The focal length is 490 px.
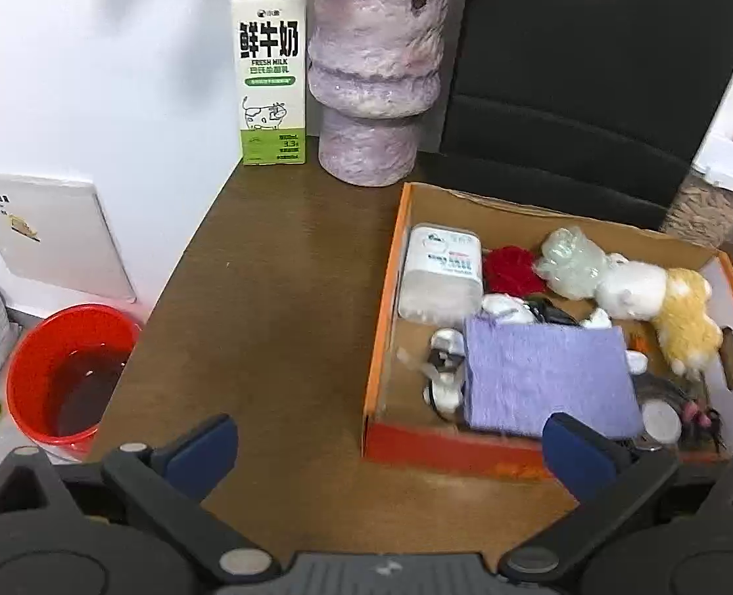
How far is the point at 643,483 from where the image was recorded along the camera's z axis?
0.243 feet

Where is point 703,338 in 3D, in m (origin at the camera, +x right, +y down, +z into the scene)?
(0.294, 0.036, 0.355)

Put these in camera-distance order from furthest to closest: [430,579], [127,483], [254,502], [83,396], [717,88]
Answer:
1. [83,396]
2. [717,88]
3. [254,502]
4. [127,483]
5. [430,579]

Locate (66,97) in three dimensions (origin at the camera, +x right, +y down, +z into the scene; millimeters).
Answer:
(-479, -314, 624)

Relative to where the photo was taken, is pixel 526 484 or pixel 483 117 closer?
pixel 526 484

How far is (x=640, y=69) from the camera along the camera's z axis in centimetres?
35.3

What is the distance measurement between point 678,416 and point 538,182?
26.8 centimetres

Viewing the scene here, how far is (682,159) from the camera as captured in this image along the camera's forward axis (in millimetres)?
402

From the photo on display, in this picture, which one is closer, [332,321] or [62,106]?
[332,321]

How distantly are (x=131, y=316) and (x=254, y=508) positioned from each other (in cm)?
88.6

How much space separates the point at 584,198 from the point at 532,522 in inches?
13.12

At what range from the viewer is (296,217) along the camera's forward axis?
48.7 centimetres

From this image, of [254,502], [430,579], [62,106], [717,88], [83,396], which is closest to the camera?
[430,579]

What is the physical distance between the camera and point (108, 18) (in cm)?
51.6

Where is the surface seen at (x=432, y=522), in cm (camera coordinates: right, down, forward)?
(4.3, 15.1, 30.2)

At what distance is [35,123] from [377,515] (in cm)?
82.1

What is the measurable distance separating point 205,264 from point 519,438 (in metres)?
0.31

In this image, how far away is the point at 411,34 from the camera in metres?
0.38

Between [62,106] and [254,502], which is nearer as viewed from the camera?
[254,502]

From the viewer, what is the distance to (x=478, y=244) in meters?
0.42

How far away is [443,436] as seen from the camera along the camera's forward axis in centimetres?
26.9

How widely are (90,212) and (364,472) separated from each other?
2.490 feet

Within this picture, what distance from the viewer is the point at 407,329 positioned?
0.40m
